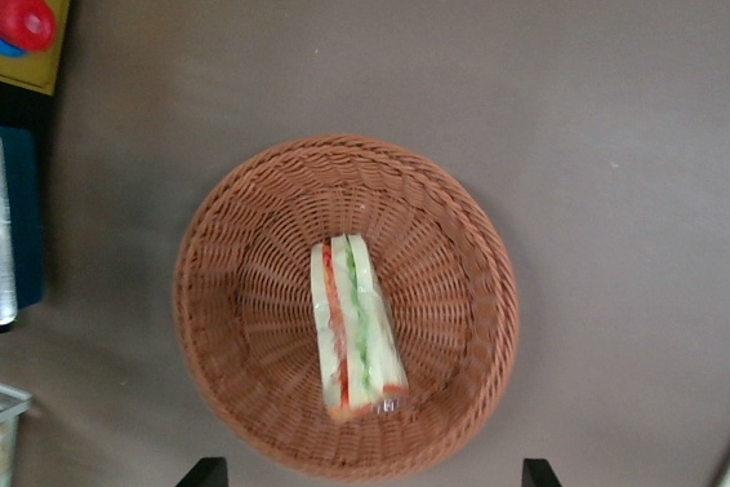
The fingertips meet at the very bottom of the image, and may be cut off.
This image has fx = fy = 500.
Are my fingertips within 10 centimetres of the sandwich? nope
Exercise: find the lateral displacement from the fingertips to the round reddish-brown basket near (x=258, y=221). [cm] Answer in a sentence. The lateral shift required before the jaws line up with the round reddish-brown basket is 12.7 centimetres to the left.
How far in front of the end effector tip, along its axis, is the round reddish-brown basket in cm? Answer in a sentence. For the fingertips to be even with the round reddish-brown basket, the arm must advance 30.0 centimetres.
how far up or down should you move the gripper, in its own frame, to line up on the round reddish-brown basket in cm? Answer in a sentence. The gripper's vertical error to the round reddish-brown basket, expressed in its own frame, is 7.8 centimetres up.
